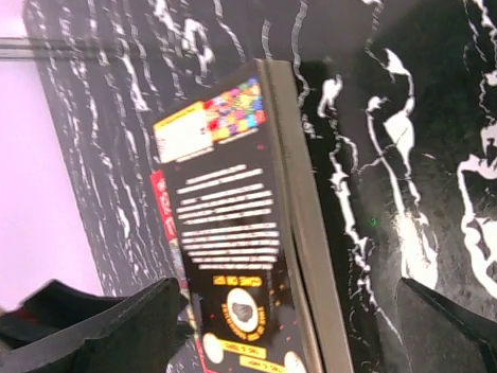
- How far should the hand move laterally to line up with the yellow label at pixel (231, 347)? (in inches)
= 1.6 left
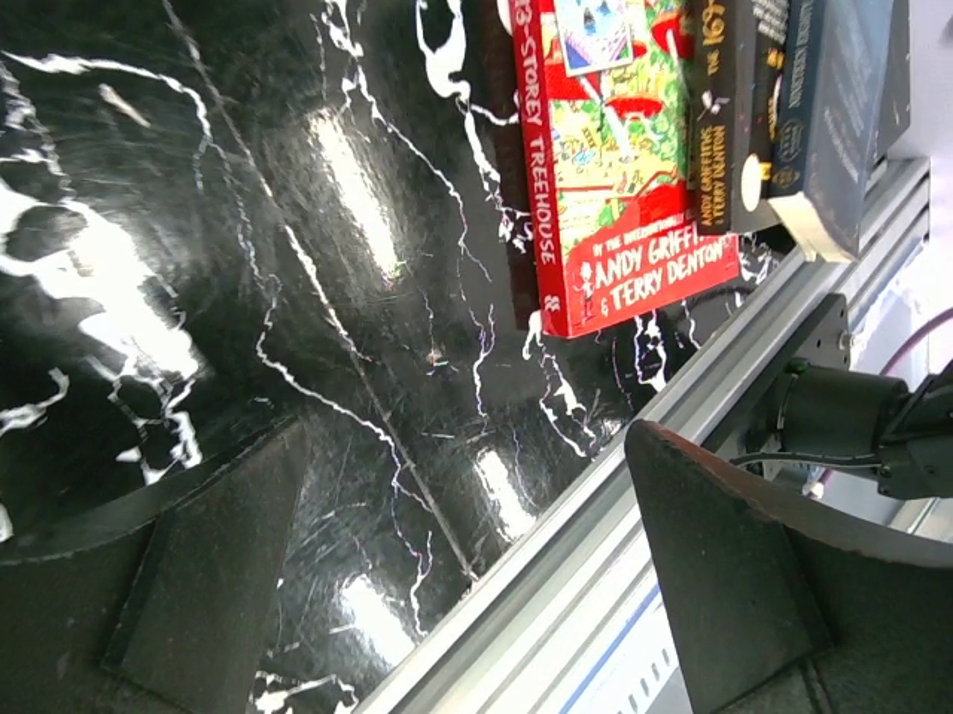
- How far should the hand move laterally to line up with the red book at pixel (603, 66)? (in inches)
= 1.9 right
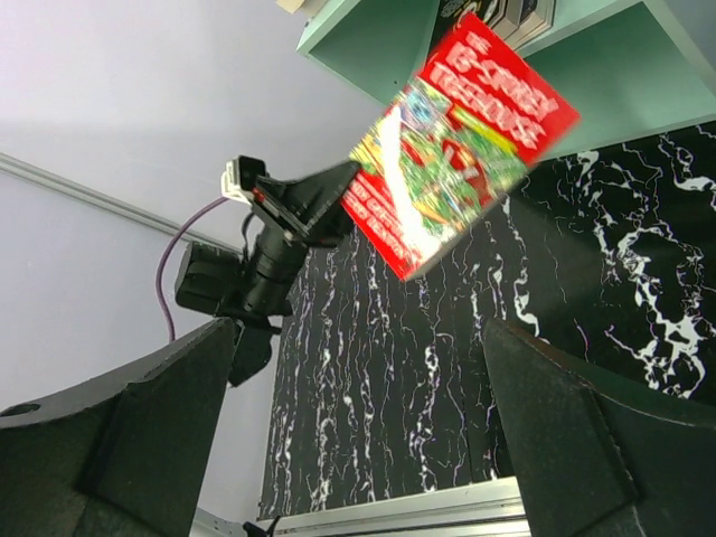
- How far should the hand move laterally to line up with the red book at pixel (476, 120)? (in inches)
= 3.8 right
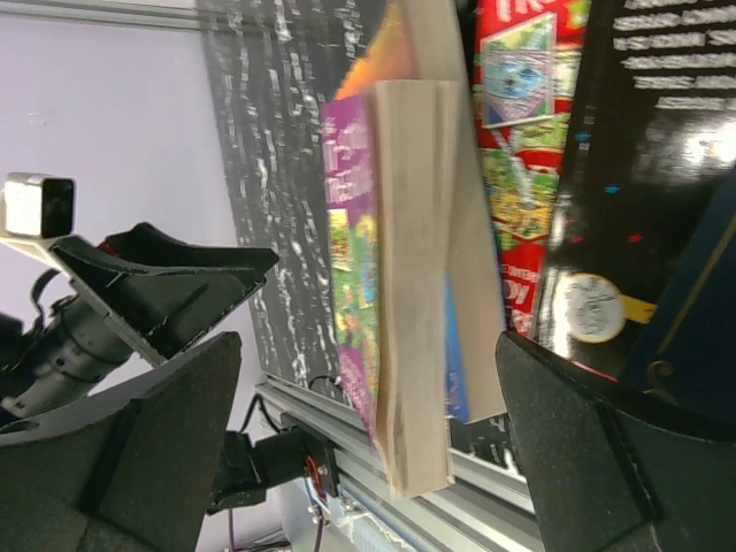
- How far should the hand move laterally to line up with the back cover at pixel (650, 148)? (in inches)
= 3.1 right
